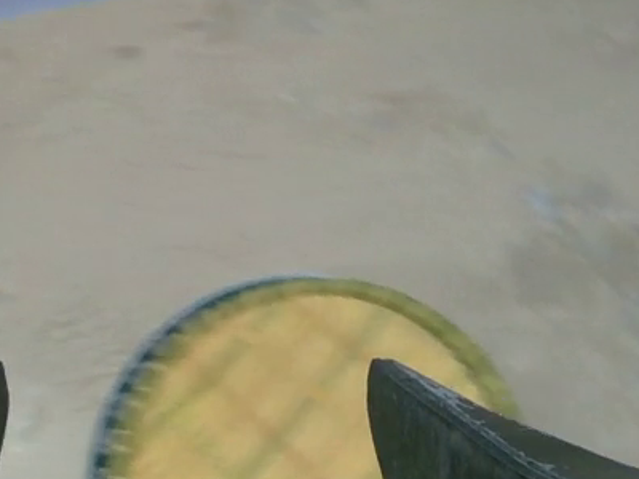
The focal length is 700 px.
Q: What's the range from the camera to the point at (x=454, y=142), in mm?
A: 458 millimetres
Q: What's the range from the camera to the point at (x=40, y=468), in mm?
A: 358 millimetres
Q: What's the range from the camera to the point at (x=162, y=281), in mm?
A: 414 millimetres
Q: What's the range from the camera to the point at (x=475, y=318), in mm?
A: 397 millimetres
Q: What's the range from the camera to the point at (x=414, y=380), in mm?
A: 127 millimetres
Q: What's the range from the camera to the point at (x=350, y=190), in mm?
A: 442 millimetres
